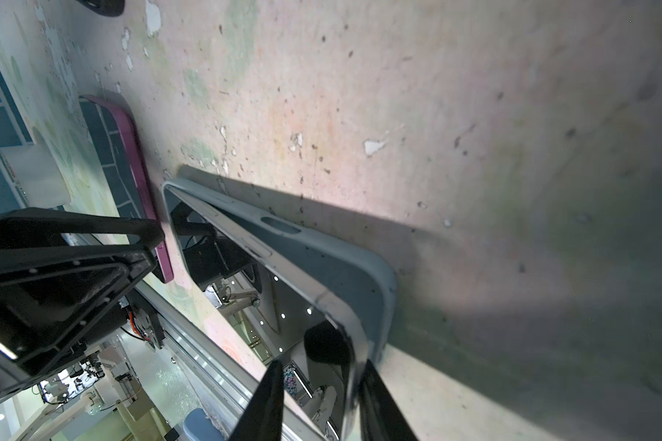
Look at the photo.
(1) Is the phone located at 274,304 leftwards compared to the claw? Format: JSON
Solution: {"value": true}
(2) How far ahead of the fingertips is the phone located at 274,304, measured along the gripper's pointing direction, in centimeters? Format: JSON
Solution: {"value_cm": 4.1}
